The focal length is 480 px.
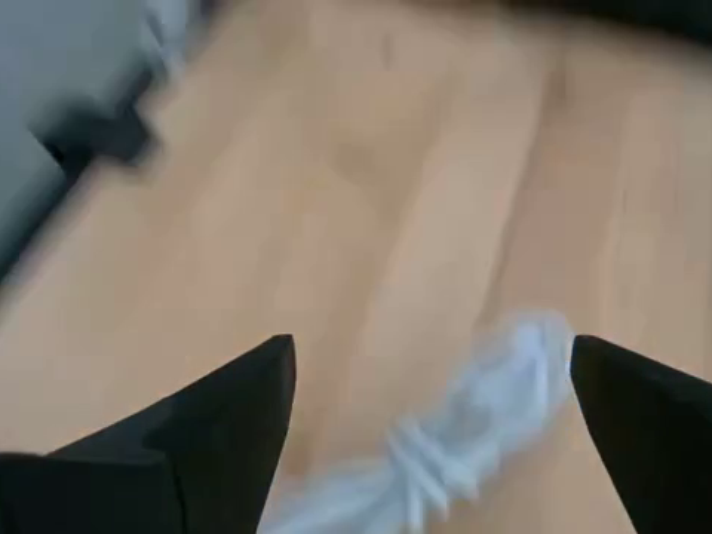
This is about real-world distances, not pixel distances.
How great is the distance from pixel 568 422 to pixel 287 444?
0.358 ft

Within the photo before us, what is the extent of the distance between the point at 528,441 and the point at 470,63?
0.660 ft

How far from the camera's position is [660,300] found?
0.198 metres

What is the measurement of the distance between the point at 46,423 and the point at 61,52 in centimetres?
20.0

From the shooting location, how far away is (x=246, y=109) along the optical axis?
0.260 meters

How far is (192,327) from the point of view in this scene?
208mm

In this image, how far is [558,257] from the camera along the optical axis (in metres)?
0.210

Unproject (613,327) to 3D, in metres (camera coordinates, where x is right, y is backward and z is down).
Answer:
(0.109, -0.195, 0.026)

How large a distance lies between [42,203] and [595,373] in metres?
0.251

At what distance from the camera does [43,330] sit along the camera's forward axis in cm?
21.2

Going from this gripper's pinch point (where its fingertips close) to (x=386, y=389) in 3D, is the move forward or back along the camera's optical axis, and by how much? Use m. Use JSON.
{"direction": "forward", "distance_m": 0.083}

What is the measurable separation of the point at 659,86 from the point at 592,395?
232 mm

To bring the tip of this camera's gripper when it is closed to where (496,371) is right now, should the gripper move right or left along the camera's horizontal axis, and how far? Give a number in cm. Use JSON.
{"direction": "right", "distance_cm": 3.7}

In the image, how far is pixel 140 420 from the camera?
68mm

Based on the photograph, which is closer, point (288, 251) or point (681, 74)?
point (288, 251)

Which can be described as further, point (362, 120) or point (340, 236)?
point (362, 120)

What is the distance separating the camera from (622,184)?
225mm

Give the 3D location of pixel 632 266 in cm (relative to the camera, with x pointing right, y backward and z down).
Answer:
(12.5, -20.6, 0.0)

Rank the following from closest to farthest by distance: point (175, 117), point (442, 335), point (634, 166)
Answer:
point (442, 335) → point (634, 166) → point (175, 117)

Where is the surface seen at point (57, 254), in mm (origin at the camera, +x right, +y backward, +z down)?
(-135, -228, -6)

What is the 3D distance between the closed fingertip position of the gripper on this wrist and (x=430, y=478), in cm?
8.9

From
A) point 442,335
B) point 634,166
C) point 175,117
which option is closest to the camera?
point 442,335

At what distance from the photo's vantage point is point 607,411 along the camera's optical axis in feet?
0.290

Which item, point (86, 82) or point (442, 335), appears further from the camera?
point (86, 82)

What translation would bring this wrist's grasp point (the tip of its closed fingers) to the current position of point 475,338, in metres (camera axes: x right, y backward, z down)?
(0.030, -0.089, 0.011)

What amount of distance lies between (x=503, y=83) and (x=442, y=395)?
17.3cm

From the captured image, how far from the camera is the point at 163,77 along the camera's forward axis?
273mm
